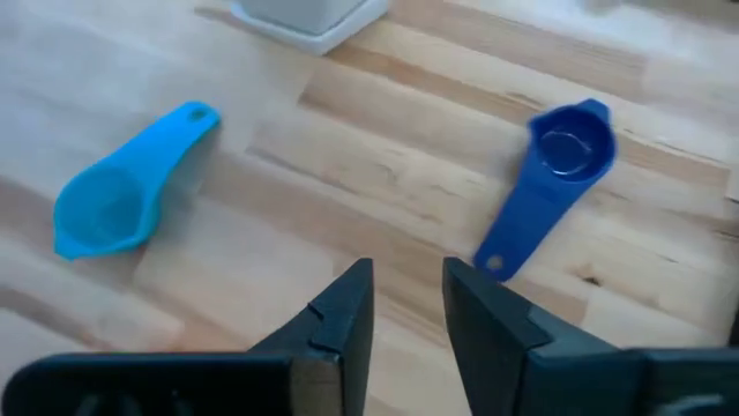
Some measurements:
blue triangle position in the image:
Not visible
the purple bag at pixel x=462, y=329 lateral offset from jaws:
Not in this picture
the dark blue cup at pixel x=554, y=173 offset from gripper (L/R):
Right: 10.6 cm
